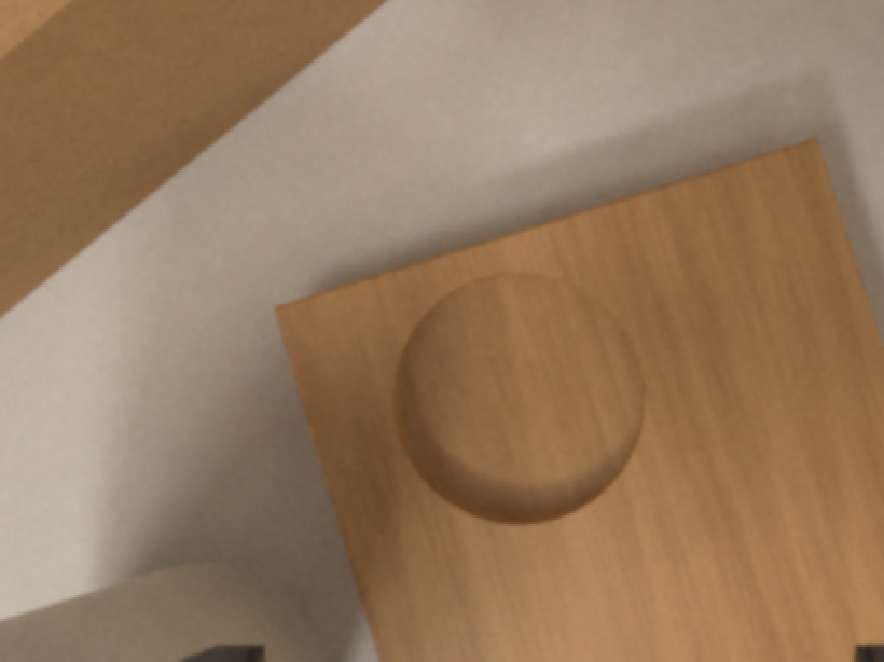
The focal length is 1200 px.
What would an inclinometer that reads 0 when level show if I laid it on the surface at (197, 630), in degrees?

84

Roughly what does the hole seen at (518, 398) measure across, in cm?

4

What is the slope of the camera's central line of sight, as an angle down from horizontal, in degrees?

82

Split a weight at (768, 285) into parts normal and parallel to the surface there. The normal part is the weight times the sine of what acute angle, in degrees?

90

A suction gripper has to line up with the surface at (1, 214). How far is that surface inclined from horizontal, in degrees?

90

